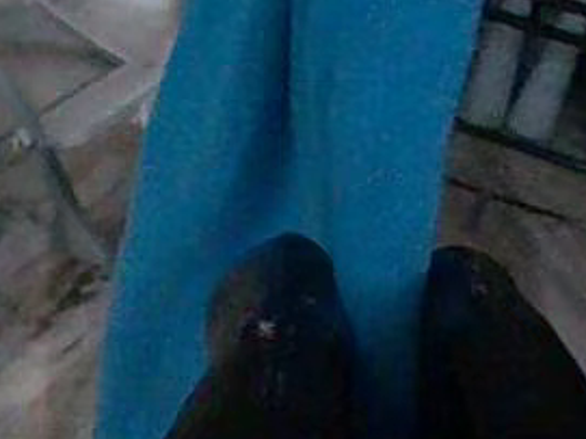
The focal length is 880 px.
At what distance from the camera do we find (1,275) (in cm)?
101.3

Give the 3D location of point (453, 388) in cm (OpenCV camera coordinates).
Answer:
(1.3, 1.4, 7.3)

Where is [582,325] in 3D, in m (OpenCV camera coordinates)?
(0.369, 0.135, 1.115)

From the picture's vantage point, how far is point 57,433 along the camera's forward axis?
0.880 metres

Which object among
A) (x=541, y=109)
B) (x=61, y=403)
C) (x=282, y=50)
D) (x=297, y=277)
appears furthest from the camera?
(x=541, y=109)

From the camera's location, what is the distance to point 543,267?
1.183 meters

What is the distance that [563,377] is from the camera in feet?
0.233

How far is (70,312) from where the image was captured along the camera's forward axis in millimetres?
993

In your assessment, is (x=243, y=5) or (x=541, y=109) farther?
(x=541, y=109)

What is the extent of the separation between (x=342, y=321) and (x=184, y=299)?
0.044m

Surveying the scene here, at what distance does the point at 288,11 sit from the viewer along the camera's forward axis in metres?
0.110

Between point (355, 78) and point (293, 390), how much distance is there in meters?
0.040

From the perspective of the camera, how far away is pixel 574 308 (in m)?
1.136

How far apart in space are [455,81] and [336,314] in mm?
30

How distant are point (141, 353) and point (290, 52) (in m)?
0.047

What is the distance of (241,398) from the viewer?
0.067 m

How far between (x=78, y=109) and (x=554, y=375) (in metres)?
0.972

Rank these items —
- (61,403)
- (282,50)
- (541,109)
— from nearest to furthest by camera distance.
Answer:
1. (282,50)
2. (61,403)
3. (541,109)

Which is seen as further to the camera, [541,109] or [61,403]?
[541,109]

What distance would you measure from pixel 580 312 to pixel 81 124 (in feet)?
2.172

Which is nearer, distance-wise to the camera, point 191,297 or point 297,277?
point 297,277

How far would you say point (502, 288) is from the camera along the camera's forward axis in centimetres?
8.3

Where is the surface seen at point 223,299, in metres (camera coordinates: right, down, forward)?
(-0.007, 0.008, 0.085)
